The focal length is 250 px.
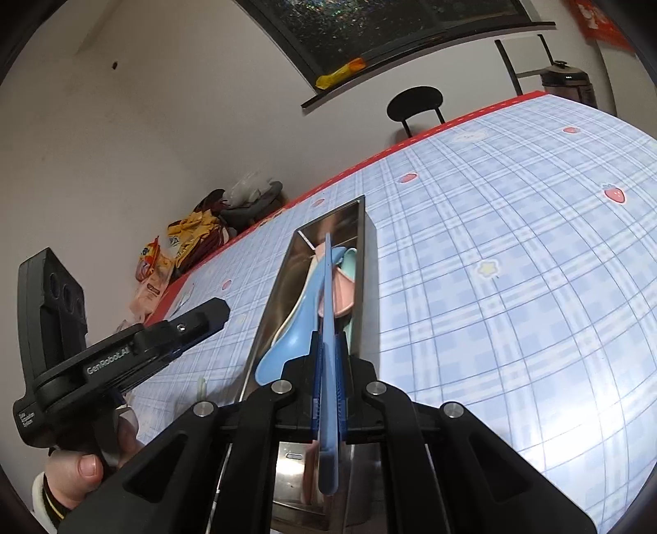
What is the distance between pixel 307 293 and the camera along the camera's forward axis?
0.649 ft

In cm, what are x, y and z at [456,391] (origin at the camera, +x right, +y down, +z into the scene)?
(7.2, 6.5, 11.6)

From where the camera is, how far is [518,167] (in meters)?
0.198

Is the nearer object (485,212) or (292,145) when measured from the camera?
(485,212)

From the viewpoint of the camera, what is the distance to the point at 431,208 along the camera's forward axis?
0.242 m

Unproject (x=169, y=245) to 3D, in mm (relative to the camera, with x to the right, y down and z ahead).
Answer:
(-708, -124, 974)

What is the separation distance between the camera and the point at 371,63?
0.844 metres

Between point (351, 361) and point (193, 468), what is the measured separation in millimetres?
72

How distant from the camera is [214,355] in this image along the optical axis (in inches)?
11.55

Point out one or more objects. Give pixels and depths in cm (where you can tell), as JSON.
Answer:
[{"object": "tray", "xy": [288, 288], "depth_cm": 23.4}, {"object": "blue utensil handle", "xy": [329, 312]}]

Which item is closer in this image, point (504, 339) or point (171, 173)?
point (504, 339)

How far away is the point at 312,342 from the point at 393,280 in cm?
11.8

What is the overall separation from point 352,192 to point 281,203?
0.865 meters

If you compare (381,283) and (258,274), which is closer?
(381,283)

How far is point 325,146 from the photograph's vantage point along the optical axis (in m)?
1.116

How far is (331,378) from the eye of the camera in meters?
0.099

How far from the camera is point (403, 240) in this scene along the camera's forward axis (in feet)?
0.773

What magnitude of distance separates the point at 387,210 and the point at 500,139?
20.5 cm
